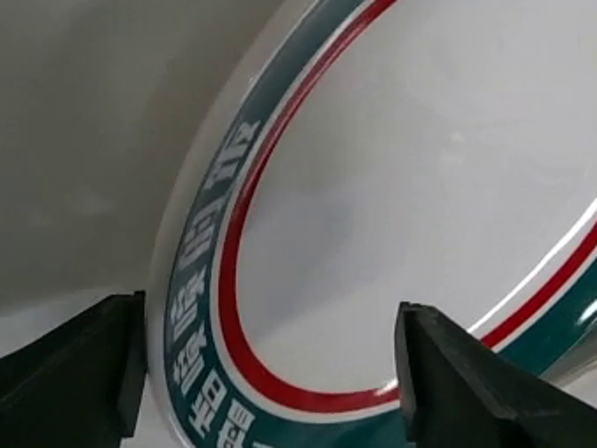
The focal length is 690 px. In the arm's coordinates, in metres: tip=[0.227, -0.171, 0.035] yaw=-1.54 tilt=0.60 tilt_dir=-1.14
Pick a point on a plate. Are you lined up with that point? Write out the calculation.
Plate: pixel (474, 122)
Spot straight below the gripper: (231, 272)
Gap right in the image ≈ 0.078 m
Gap up in the image ≈ 0.016 m
Image right, in the arm's axes = (cos(yaw), sin(yaw)) = (cos(-1.54), sin(-1.54)) = (0.031, -1.000)
Image up, in the arm's axes = (-sin(yaw), cos(yaw)) = (1.000, 0.031)
Move = gap right × image right + gap up × image up = 0.078 × (0.031, -1.000) + 0.016 × (1.000, 0.031) = (0.018, -0.078) m
New position = tip + move = (0.227, -0.171) + (0.018, -0.078) = (0.245, -0.249) m
Distance to move = √(0.018² + (-0.078)²) = 0.080 m
Lined up (within 0.02 m)? 0.080 ≥ 0.02, so no
